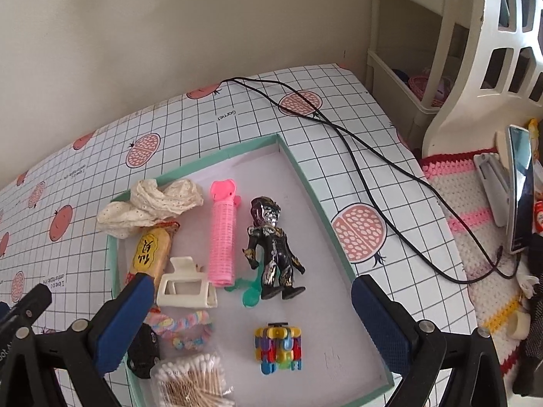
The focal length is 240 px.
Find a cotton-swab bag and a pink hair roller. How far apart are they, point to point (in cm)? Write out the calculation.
Cotton-swab bag: pixel (193, 389), depth ≈ 15.6 cm
Pink hair roller: pixel (222, 242), depth ≈ 21.2 cm
Difference in the image plane ≈ 12.7 cm
Depth difference = 21.2 - 15.6 = 5.6 cm
Straight-line distance = √(difference in the image plane² + depth difference²) = √(12.7² + 5.6²) = 13.9 cm
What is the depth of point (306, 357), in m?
0.182
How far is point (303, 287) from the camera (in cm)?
18.9
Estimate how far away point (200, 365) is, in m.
0.170
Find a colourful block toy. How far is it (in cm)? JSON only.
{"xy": [278, 348], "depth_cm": 16.4}
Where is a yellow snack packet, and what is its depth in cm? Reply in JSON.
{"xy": [150, 250], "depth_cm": 22.5}
